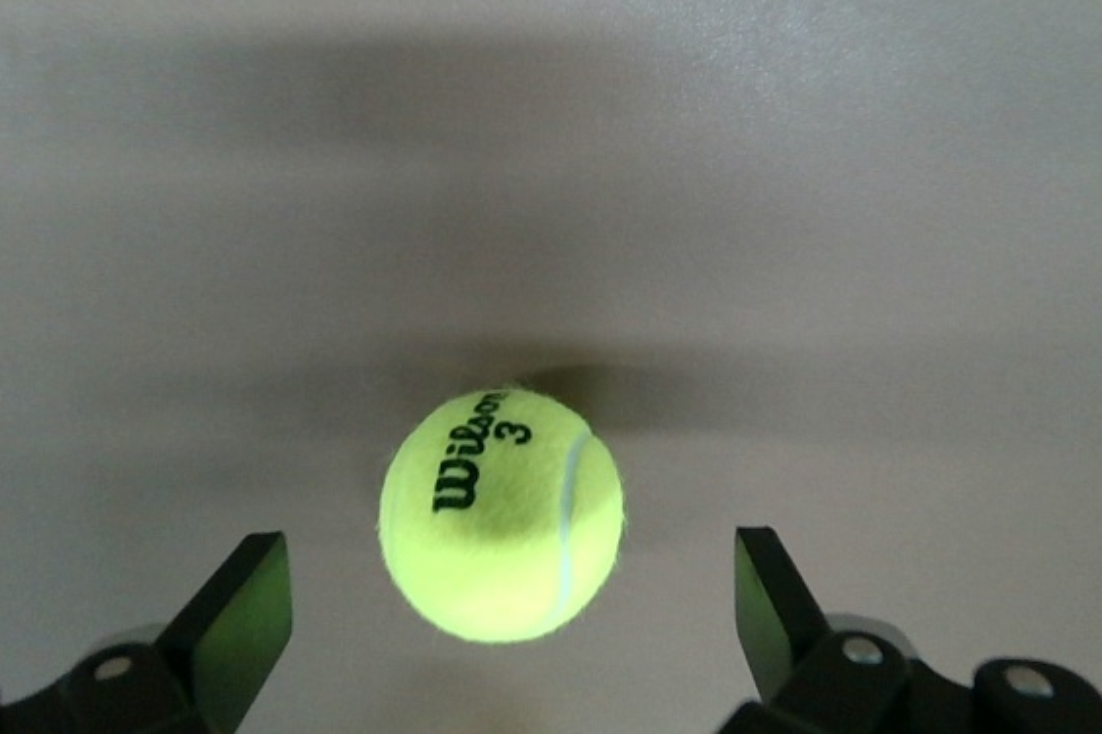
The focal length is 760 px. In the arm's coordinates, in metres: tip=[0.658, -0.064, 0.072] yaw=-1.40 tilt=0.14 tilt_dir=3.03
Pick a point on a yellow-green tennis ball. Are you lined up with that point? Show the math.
Yellow-green tennis ball: at (502, 515)
Where the gripper would land: (522, 477)
Gap right in the picture ≈ -0.004 m
Gap up in the picture ≈ -0.007 m
Picture right, in the arm's axes = (cos(yaw), sin(yaw)) = (cos(-1.40), sin(-1.40)) = (0.170, -0.985)
Picture up, in the arm's axes = (-sin(yaw), cos(yaw)) = (0.985, 0.170)
Move = gap right * picture right + gap up * picture up = -0.004 * (0.170, -0.985) + (-0.007) * (0.985, 0.170) = (-0.008, 0.003) m
Goal = tip + move = (0.658, -0.064) + (-0.008, 0.003) = (0.650, -0.061) m
Length of the move = sqrt((-0.008)^2 + 0.003^2) = 0.009 m
Lined up (within 0.02 m)? 0.009 < 0.02, so yes
